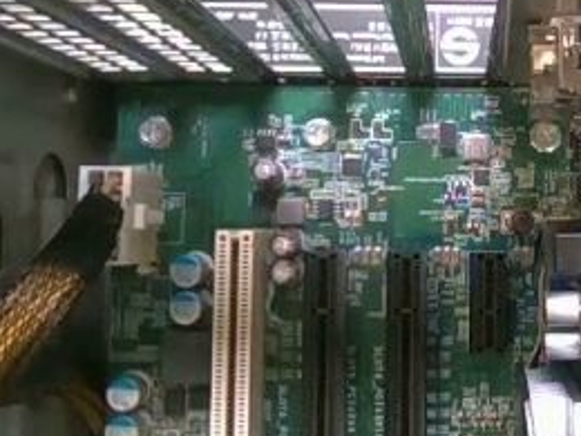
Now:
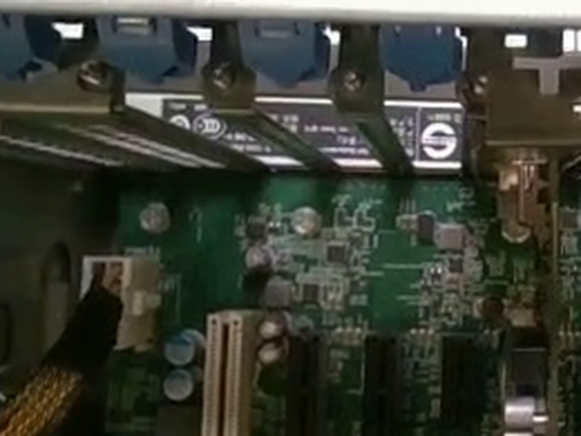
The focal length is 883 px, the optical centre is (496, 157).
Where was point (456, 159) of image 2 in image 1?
[480, 64]
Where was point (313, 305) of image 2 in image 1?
[329, 222]
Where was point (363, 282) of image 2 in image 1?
[382, 197]
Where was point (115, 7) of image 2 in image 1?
out of view
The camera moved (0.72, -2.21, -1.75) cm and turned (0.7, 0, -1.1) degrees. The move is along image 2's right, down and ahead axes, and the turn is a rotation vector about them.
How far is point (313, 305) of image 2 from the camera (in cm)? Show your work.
Same point in image 1: (329, 222)
Lens distortion: small
Corrected for the turn = (329, 222) rotated by (-0.7, 0, 1.1) degrees = (328, 230)
Parallax in y = 230 - 305 = -75 px
Pixels from centre = 230 - 157 = 73 px
Depth = (focal length × move down - pixels from centre × move ahead) / parallax = (883 × (-2.21) - 73 × (-1.75)) / (-75) = (-1951.43 - (-127.75)) / (-75) = -1823.68 / (-75) = 24.3 cm
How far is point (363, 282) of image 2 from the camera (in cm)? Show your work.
Same point in image 1: (382, 197)
Lens distortion: small
Corrected for the turn = (382, 197) rotated by (-0.7, 0, 1.1) degrees = (381, 206)
Parallax in y = 206 - 282 = -76 px
Pixels from centre = 206 - 157 = 49 px
Depth = (focal length × move down - pixels from centre × move ahead) / parallax = (883 × (-2.21) - 49 × (-1.75)) / (-76) = (-1951.43 - (-85.75)) / (-76) = -1865.68 / (-76) = 24.5 cm
